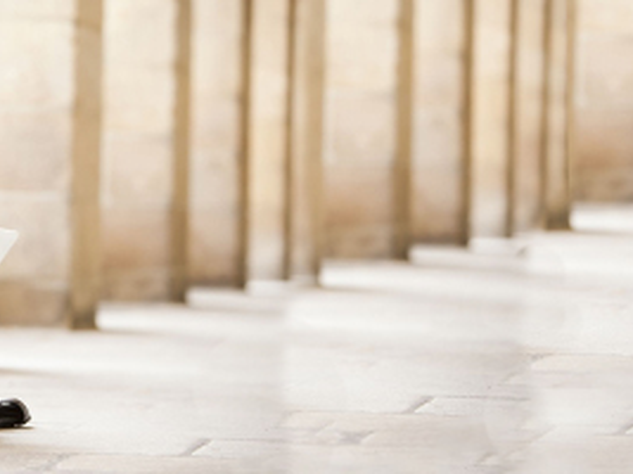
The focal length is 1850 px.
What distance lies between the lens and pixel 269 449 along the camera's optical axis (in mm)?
5416

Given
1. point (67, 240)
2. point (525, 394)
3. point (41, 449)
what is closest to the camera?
point (41, 449)

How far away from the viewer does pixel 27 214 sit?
11228mm

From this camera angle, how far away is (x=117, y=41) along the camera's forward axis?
1311cm

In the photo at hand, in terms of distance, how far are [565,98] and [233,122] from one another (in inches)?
286

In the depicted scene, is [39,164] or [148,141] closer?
[39,164]

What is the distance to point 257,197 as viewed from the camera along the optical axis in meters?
15.9

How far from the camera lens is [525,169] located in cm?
2076

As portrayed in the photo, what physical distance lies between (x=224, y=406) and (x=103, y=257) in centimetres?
690

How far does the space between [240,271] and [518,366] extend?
681cm

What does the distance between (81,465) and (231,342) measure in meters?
5.01

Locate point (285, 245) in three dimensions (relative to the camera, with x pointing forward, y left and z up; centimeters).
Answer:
(1593, 27, -7)

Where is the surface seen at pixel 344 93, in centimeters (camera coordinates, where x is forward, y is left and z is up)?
(1831, -28, 142)

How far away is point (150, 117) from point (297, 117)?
3.06m

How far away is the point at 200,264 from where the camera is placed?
14.9 metres

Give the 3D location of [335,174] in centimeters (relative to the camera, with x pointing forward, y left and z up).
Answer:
(1840, -19, 62)

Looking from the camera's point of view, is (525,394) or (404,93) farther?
(404,93)

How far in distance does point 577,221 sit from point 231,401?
549 inches

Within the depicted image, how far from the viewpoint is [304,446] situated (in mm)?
5489

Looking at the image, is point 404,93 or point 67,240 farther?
point 404,93

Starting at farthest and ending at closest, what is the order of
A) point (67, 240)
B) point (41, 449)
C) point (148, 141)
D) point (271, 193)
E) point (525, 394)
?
point (271, 193) > point (148, 141) > point (67, 240) > point (525, 394) > point (41, 449)

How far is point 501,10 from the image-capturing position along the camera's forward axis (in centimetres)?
2008

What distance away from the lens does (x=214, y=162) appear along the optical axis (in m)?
14.8
